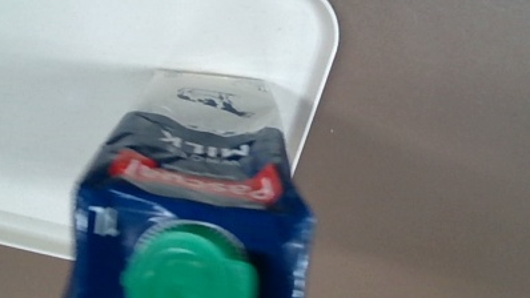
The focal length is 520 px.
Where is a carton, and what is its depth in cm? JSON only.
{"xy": [188, 274], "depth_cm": 14.0}
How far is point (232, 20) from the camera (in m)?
0.314
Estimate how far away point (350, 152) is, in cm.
35.0
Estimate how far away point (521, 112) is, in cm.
34.6
